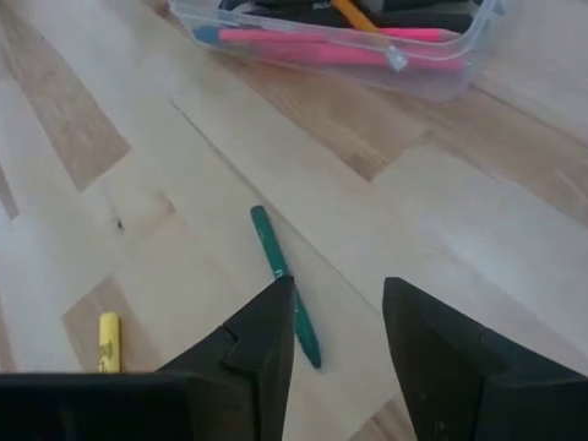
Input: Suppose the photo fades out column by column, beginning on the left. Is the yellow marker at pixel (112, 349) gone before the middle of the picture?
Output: yes
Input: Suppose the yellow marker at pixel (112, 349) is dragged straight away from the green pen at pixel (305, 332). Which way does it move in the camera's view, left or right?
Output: left
